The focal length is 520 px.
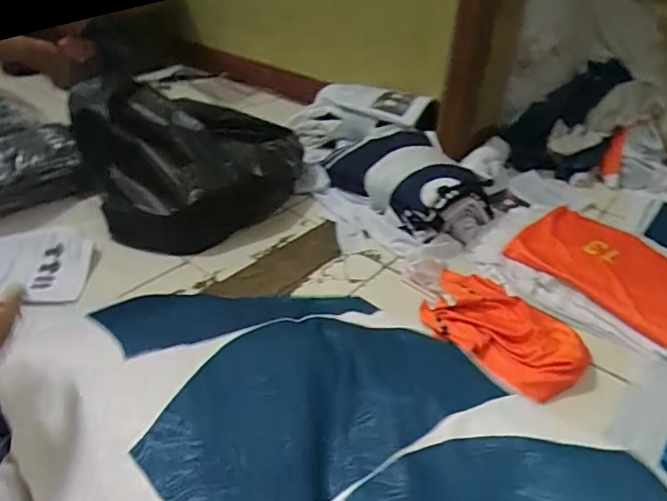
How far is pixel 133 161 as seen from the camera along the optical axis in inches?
46.83

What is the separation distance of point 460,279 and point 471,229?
0.173m

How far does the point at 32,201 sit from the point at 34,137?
0.300 meters

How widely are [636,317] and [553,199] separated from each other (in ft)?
1.922

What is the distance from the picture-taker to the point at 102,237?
3.691 feet

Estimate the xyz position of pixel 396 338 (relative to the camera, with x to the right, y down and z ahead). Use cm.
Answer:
(9.1, 12.5, 74.3)

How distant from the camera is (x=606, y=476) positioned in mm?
502

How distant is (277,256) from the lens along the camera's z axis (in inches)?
45.35

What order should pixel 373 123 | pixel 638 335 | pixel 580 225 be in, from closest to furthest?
pixel 638 335 < pixel 580 225 < pixel 373 123

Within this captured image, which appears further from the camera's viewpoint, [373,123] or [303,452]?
[373,123]

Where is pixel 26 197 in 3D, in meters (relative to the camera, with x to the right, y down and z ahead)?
(-0.716, -0.124, 1.241)

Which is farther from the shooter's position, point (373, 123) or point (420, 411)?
point (373, 123)

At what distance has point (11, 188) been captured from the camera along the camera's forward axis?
124.5 centimetres

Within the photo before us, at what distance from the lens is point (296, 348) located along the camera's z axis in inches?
28.28

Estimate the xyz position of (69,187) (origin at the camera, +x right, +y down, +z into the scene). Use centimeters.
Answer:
(-62.6, -15.0, 126.1)

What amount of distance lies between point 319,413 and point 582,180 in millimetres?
1240

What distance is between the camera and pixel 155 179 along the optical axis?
3.857 feet

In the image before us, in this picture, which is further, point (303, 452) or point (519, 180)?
point (519, 180)

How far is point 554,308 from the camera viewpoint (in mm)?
1034

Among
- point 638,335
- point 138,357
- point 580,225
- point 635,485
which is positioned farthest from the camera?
point 580,225

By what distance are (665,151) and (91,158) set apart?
1.519 metres

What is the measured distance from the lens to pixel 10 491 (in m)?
0.568

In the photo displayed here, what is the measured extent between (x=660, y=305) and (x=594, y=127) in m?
0.723
